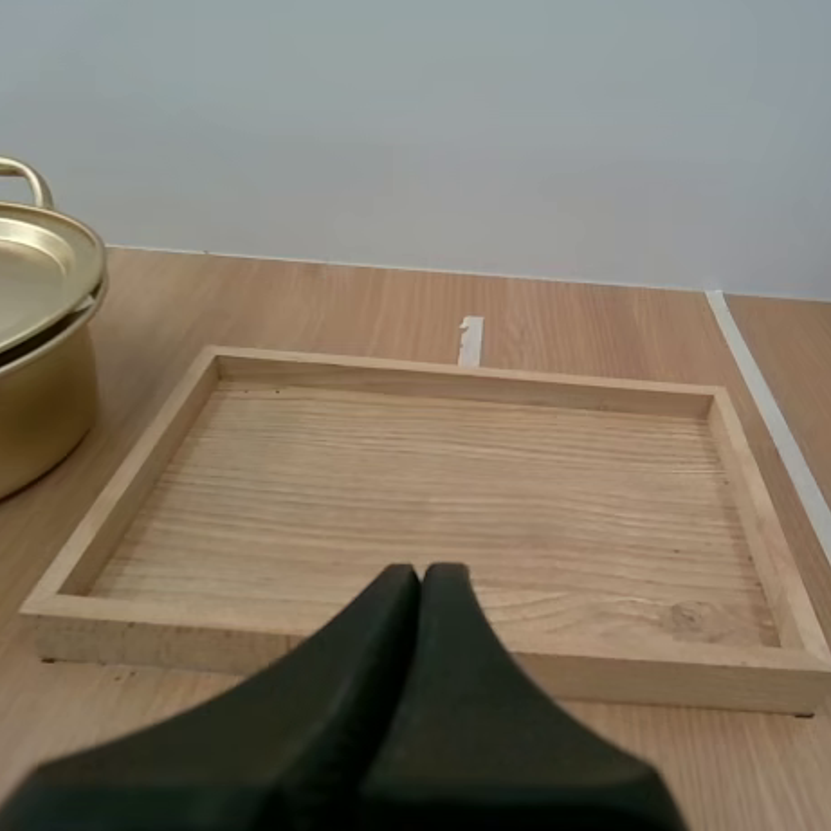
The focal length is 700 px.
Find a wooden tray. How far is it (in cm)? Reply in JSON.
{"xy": [604, 511], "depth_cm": 29.4}
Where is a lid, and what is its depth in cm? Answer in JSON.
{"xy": [8, 267], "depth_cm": 29.6}
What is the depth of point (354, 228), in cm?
46.4
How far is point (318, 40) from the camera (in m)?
0.395
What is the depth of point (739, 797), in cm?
21.1
